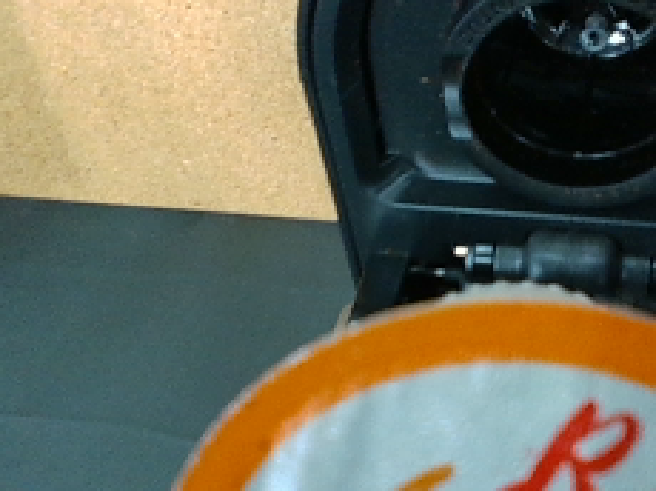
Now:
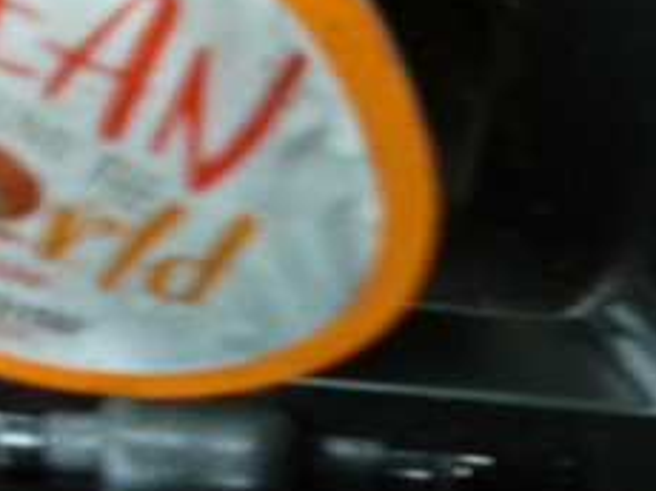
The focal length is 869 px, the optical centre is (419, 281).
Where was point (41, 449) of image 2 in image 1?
[494, 264]
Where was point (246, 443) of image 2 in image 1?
[596, 252]
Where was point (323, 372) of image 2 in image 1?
[636, 219]
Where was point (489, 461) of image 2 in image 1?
out of view
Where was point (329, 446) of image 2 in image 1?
[629, 258]
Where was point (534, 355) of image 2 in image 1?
out of view
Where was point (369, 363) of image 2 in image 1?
[655, 215]
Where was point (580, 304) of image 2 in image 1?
out of view
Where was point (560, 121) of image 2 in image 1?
out of view
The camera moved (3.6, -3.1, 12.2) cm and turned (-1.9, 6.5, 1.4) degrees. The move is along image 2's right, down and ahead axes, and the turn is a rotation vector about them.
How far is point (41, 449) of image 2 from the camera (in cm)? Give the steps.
In image 1: (494, 264)
Lens distortion: small
With the camera's turn undone = (494, 264) rotated by (1.9, -6.5, -1.4) degrees = (394, 235)
Parallax in x = 394 - 41 = 353 px
Pixels from centre = 394 - 419 = -25 px
Depth = (focal length * move right - pixels from centre * move ahead) / parallax = (869 * 3.6 - (-25) * 12.2) / 353 = (3128.4 - (-305)) / 353 = 3433.4 / 353 = 9.7 cm
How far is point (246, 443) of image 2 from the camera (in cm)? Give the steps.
In image 1: (596, 252)
Lens distortion: small
With the camera's turn undone = (596, 252) rotated by (1.9, -6.5, -1.4) degrees = (494, 221)
Parallax in x = 494 - 246 = 248 px
Pixels from centre = 494 - 419 = 75 px
Depth = (focal length * move right - pixels from centre * move ahead) / parallax = (869 * 3.6 - 75 * 12.2) / 248 = (3128.4 - 915) / 248 = 2213.4 / 248 = 8.9 cm
